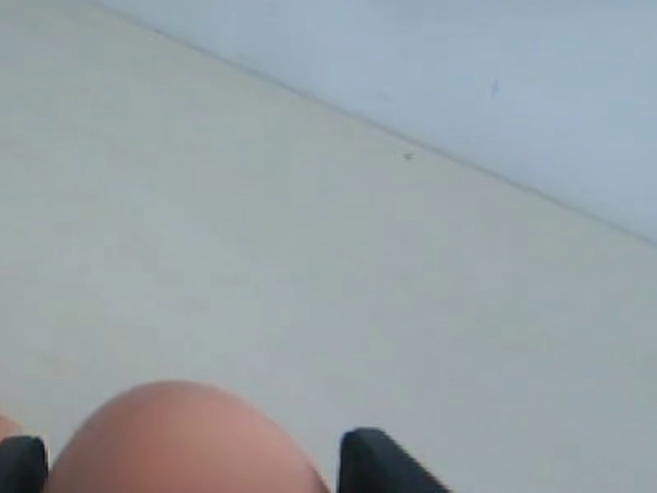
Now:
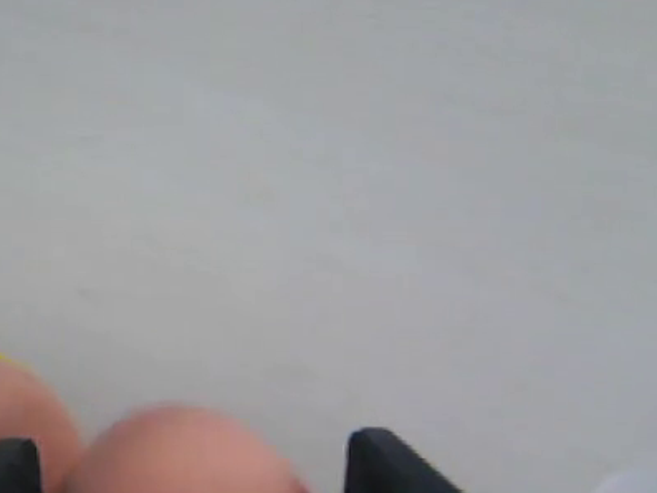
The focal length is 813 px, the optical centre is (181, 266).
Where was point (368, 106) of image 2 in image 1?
[298, 254]
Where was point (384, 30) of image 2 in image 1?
[321, 193]
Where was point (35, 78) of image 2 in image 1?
[32, 168]
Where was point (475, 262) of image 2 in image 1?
[356, 397]
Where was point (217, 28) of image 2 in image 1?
[190, 160]
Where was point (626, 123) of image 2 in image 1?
[484, 310]
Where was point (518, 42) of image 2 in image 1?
[419, 227]
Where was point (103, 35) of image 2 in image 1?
[95, 143]
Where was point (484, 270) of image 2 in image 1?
[361, 405]
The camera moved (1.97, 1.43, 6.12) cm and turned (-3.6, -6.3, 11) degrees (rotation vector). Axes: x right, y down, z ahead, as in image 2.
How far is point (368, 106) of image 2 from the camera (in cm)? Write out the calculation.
Same point in image 1: (298, 254)
Lens distortion: small
Corrected for the turn = (298, 254) rotated by (3.6, 6.3, -11) degrees = (382, 171)
Shift in y = 171 - 106 = 65 px
Pixels from centre = 171 - 266 = -95 px
Depth = (focal length × move down - pixels from centre × move ahead) / shift = (813 × 1.43 - (-95) × 6.12) / 65 = (1162.59 - (-581.4)) / 65 = 1743.99 / 65 = 26.8 cm
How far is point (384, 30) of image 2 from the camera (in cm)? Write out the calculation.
Same point in image 1: (321, 193)
Lens distortion: small
Corrected for the turn = (321, 193) rotated by (3.6, 6.3, -11) degrees = (394, 104)
Shift in y = 104 - 30 = 74 px
Pixels from centre = 104 - 266 = -162 px
Depth = (focal length × move down - pixels from centre × move ahead) / shift = (813 × 1.43 - (-162) × 6.12) / 74 = (1162.59 - (-991.44)) / 74 = 2154.03 / 74 = 29.1 cm
